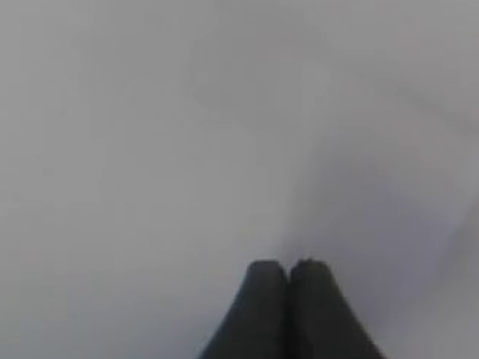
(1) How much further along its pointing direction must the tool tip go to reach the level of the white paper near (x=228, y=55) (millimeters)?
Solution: 37
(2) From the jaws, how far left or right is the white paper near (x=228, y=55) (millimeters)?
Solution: 11 left
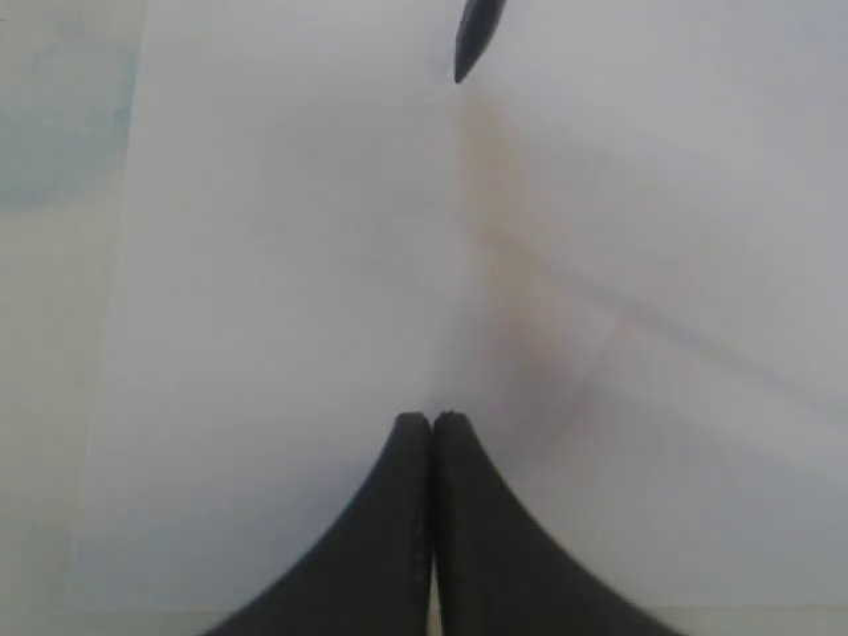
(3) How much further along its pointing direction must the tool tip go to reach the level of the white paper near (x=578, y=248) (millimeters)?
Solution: 43
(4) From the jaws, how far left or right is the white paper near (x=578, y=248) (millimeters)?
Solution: 34 right
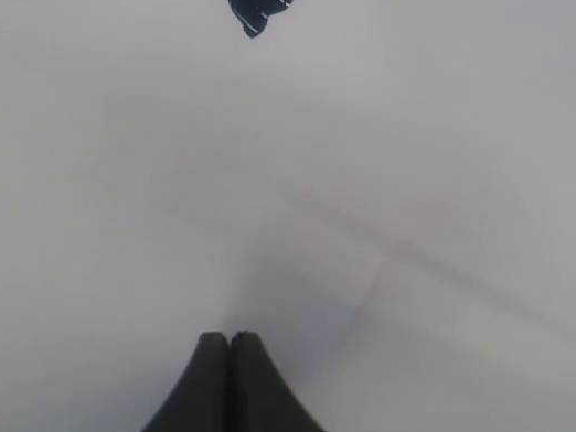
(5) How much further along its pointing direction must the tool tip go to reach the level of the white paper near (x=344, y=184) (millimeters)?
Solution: 40
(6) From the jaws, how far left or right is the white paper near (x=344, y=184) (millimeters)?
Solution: 32 right
